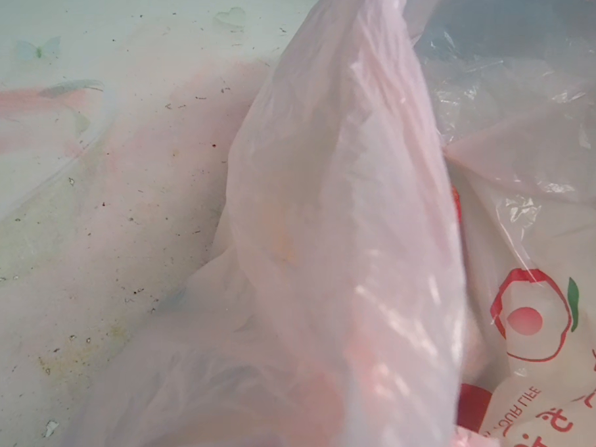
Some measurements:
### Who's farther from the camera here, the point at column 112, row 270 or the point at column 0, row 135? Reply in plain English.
The point at column 0, row 135 is farther.

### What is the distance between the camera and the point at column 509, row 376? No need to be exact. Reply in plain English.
Depth: 10 in.

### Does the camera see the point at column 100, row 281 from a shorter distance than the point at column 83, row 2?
Yes

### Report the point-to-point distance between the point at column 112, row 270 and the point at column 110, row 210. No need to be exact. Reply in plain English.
Estimated: 2 in.

